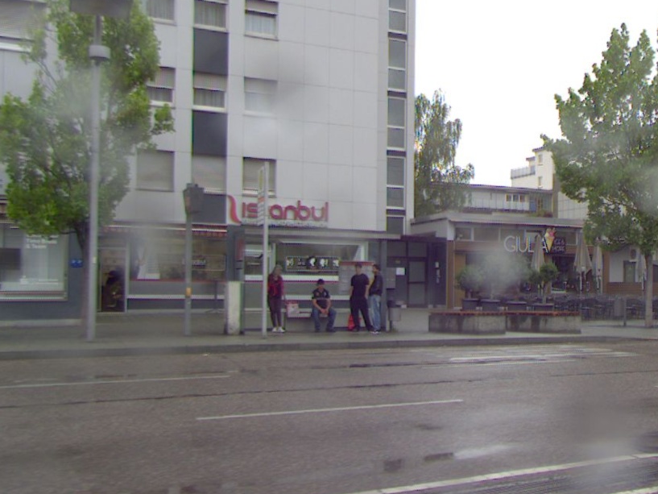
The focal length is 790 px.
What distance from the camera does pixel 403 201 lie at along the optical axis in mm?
38699

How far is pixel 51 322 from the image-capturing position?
22.2m

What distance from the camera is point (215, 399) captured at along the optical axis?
29.8ft

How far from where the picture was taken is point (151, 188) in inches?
1114

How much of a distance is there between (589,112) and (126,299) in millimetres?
16254

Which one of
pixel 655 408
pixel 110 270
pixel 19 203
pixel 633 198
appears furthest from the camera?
pixel 110 270

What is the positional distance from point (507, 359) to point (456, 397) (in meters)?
3.69

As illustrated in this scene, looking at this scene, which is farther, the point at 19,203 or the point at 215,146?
the point at 215,146

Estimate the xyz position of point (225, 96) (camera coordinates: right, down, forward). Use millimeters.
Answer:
(-3470, -5080, 29181)

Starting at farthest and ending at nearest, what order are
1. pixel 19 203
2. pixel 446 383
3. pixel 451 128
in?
pixel 451 128 → pixel 19 203 → pixel 446 383

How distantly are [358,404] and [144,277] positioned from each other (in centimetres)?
2076

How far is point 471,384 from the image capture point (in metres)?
9.81

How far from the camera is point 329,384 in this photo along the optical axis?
33.2 ft

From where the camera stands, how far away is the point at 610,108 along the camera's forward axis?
22.8 meters

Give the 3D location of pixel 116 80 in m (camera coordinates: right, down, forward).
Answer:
(-4.50, -3.46, 18.43)

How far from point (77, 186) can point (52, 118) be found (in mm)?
1360

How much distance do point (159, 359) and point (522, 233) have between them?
83.8 feet

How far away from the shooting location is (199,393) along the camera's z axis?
9593 millimetres

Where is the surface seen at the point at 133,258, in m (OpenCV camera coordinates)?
(-6.37, 0.39, 28.17)

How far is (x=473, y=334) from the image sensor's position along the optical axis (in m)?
16.2

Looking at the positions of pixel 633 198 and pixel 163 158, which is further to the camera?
pixel 163 158

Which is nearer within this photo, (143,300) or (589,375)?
(589,375)

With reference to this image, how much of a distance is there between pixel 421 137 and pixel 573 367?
67236mm
